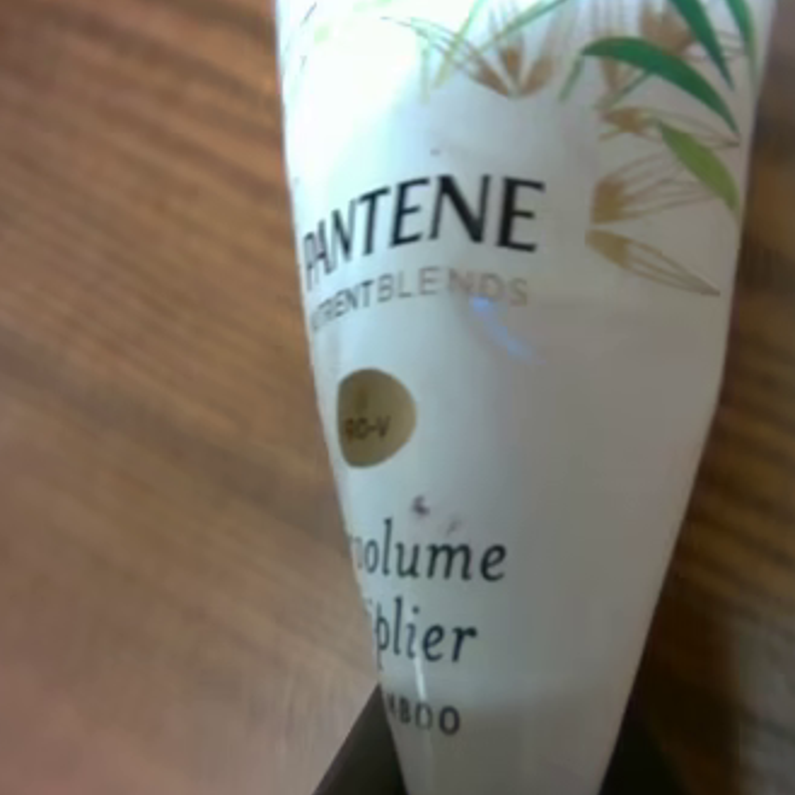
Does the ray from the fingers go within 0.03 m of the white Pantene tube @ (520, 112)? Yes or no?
No.
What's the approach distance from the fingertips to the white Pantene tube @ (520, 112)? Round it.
Around 0.01 m.
